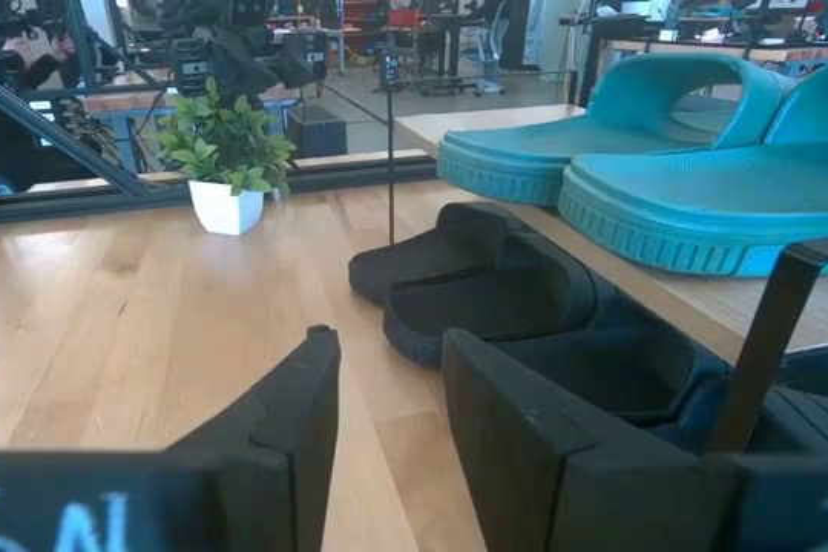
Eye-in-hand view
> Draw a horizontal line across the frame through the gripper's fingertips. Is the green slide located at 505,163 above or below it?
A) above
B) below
A
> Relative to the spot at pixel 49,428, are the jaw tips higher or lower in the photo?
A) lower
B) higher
B
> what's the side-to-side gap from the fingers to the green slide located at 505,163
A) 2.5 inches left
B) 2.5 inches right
B
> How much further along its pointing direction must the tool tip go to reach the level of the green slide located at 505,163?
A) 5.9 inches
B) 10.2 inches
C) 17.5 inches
A
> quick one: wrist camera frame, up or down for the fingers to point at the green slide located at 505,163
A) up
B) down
A
